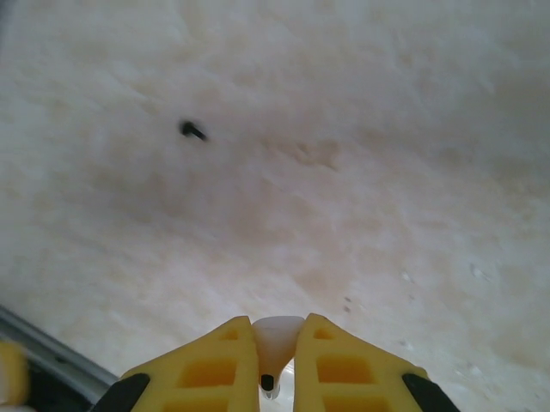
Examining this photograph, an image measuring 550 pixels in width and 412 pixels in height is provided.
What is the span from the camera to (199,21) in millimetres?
369

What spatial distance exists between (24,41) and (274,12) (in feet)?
1.230

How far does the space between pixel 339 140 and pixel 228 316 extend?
0.632 ft

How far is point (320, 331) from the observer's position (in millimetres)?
82

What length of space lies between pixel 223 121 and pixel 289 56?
0.090 meters

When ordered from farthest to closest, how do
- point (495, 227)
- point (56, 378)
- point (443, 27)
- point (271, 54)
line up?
point (56, 378) → point (271, 54) → point (443, 27) → point (495, 227)

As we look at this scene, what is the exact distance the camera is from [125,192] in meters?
0.377

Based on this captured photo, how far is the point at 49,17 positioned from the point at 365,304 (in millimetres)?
541

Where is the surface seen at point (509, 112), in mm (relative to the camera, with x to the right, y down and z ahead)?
(182, -76, 260)

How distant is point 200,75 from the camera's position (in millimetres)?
360

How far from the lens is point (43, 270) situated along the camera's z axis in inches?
16.02

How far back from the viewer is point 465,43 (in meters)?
0.276

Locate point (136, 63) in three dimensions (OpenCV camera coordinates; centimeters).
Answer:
(-16.3, -17.1, 39.4)

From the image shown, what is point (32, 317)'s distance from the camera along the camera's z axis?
1.326ft

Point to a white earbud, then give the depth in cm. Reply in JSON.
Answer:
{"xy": [275, 338], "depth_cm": 8.4}

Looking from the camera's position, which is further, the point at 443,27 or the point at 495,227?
the point at 443,27

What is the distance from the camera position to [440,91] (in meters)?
0.278

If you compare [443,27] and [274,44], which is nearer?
[443,27]
